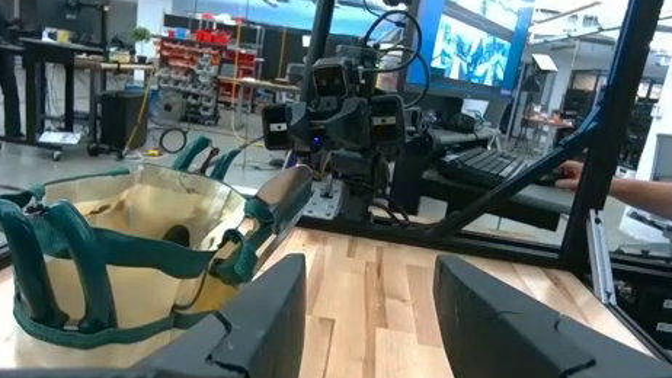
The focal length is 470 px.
The off-center distance of the bag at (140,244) from the gripper centerline is 12.1cm to the left.
The along-axis distance from the fingertips to the bag works out to 15.0cm.
